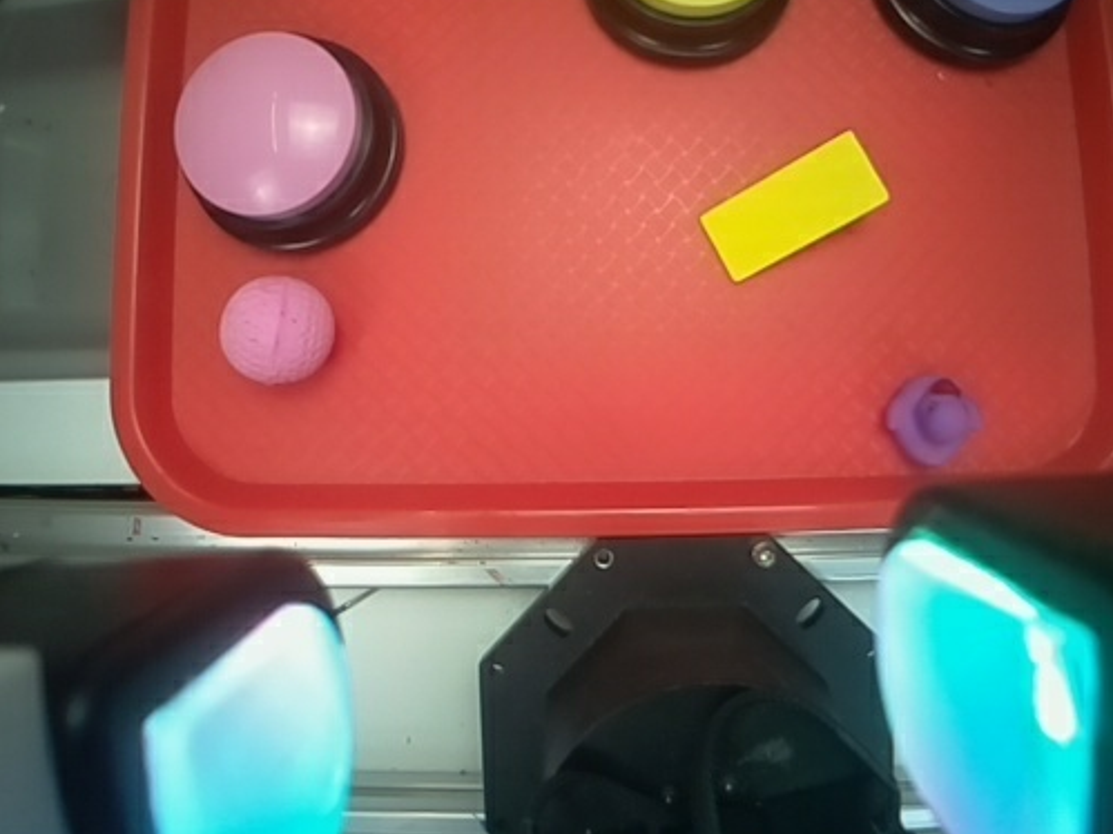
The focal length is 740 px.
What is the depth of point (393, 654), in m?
0.29
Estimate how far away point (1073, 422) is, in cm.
29.8
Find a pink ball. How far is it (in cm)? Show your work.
Pixel: (277, 324)
Endpoints: (221, 331), (333, 331)
Apparent size = 333 - 221 = 112 px
Physical size: about 4.0 cm
Depth = focal length * physical size / apparent size = 740 * 4.0 / 112 = 26.4 cm
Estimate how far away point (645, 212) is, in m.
0.30
